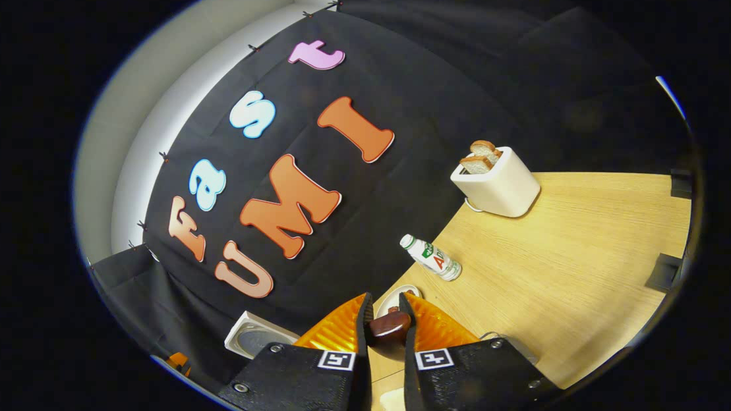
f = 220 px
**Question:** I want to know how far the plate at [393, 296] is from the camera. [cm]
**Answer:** 61.8

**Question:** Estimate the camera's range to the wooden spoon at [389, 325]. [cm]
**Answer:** 9.4

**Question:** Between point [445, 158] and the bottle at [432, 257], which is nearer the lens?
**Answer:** bottle at [432, 257]

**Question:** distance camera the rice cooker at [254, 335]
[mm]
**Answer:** 504

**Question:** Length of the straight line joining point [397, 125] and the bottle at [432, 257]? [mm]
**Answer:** 576

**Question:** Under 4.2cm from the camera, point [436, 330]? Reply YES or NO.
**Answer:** NO

